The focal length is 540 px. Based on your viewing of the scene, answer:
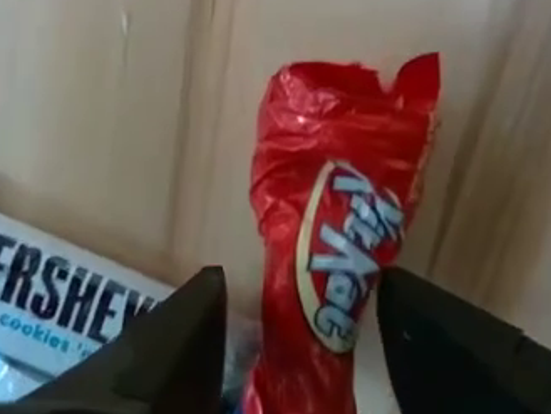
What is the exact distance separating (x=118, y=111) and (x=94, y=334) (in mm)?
46

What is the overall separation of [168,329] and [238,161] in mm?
45

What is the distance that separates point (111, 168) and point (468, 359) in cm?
7.9

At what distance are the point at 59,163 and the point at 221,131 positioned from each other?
0.037m

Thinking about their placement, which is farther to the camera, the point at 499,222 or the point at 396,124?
the point at 499,222

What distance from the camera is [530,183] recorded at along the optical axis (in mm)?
108

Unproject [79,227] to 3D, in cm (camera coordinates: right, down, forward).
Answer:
(-4.3, 0.4, 11.8)

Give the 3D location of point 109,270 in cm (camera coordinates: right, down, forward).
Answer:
(-3.5, 1.3, 11.3)

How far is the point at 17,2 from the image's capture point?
0.355 feet

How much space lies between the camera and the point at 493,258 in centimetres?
11.2

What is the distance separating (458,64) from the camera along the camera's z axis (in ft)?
0.342

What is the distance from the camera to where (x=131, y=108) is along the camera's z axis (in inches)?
4.38

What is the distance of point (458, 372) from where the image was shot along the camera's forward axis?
0.074 metres

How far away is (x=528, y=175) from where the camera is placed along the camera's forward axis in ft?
0.354

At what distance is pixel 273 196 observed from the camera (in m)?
0.093

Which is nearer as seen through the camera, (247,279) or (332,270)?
(332,270)

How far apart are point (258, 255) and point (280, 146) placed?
0.105ft

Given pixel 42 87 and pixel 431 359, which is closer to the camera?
pixel 431 359

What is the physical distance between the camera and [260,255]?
0.117 metres

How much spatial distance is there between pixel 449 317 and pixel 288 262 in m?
0.027

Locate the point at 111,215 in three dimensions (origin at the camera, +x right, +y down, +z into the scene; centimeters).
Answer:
(-3.6, 0.2, 11.7)
